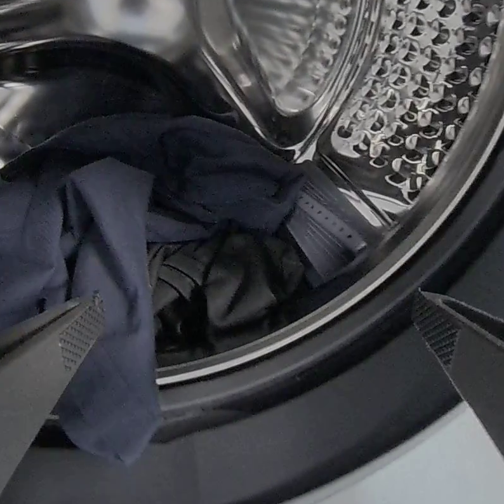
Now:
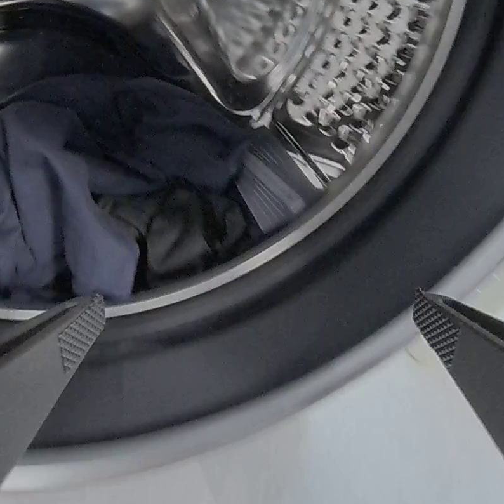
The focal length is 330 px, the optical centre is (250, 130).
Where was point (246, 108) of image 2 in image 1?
[291, 143]
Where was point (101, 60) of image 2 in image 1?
[142, 100]
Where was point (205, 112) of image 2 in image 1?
[255, 150]
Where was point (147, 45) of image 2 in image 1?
[189, 81]
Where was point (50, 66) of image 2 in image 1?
[88, 108]
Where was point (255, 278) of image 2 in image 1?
[329, 328]
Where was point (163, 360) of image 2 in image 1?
[234, 425]
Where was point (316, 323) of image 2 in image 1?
[401, 373]
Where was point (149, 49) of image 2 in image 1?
[191, 85]
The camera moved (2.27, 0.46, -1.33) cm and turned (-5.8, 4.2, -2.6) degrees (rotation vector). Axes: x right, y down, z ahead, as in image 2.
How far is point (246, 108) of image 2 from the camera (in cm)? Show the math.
Match in image 1: (291, 143)
Lens distortion: small
With the camera's turn undone = (291, 143) rotated by (5.8, -4.2, 2.6) degrees = (267, 111)
Shift in x = 267 − 246 = 21 px
Pixels from centre = 267 − 250 = 17 px
Depth = (focal length × move right − pixels from centre × move ahead) ÷ shift = (330 × 2.27 − 17 × (-1.33)) ÷ 21 = (749.1 − (-22.61)) ÷ 21 = 771.71 ÷ 21 = 36.7 cm
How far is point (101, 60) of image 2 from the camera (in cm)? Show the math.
Match in image 1: (142, 100)
Lens distortion: too large to triangulate
Estimated depth ≈ 28.7 cm
